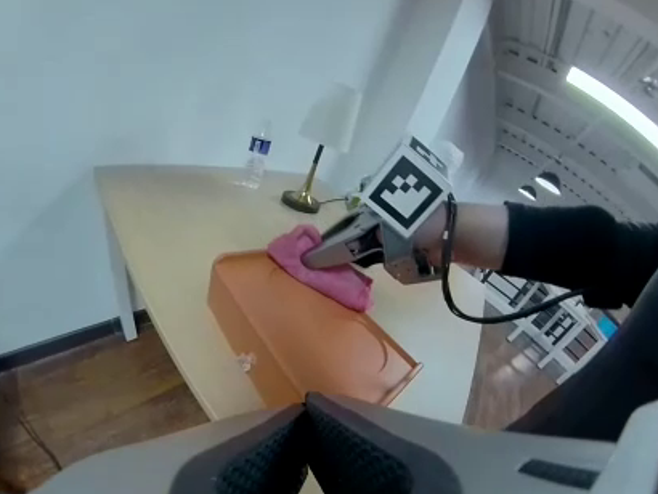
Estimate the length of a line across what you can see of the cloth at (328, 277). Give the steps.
Physical span ≈ 15.1 cm
Endpoints: (282, 234), (365, 312)
Span in the image = √((365 − 282)² + (312 − 234)²) = 114 px
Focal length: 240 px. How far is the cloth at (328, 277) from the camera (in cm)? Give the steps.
Distance from the camera = focal length × physical span ÷ span in the image = 240 × 15.1 ÷ 114 = 31.8 cm
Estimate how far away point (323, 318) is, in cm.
27.0
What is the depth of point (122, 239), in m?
0.354
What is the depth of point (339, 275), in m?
0.316
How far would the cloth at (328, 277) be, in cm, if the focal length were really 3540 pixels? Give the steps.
Distance from the camera = focal length × physical span ÷ span in the image = 3540 × 15.1 ÷ 114 = 468.9 cm
